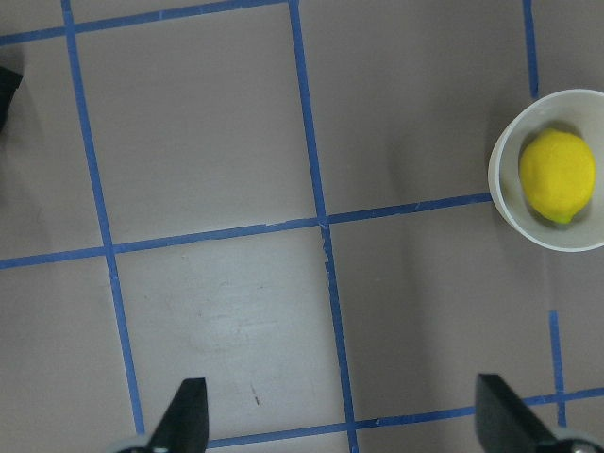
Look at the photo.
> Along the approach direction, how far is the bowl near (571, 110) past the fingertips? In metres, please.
0.290 metres
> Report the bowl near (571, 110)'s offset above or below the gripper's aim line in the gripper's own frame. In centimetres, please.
Up: 14.2 centimetres
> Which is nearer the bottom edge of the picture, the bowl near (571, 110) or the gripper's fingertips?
The gripper's fingertips
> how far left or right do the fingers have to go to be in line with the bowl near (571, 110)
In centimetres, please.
Right: 24.8 centimetres
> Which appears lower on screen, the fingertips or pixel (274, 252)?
The fingertips
